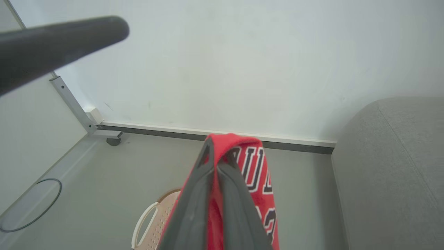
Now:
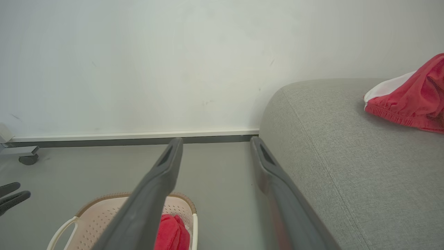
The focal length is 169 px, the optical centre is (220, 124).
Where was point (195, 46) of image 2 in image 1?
[276, 51]
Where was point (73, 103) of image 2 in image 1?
[154, 98]
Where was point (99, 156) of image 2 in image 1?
[169, 147]
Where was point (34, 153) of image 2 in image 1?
[119, 137]
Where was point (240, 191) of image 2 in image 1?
[305, 207]
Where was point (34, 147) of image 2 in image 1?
[119, 132]
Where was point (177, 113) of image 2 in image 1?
[244, 116]
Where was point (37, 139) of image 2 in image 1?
[121, 124]
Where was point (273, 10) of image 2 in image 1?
[374, 14]
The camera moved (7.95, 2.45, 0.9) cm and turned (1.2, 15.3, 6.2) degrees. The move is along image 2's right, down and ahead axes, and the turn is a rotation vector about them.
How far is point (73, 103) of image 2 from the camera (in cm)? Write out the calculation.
Same point in image 1: (154, 98)
Lens distortion: too large to triangulate
Estimated depth ≈ 60.7 cm
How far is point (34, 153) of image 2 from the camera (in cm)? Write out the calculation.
Same point in image 1: (119, 137)
Lens distortion: too large to triangulate
Estimated depth ≈ 63.5 cm
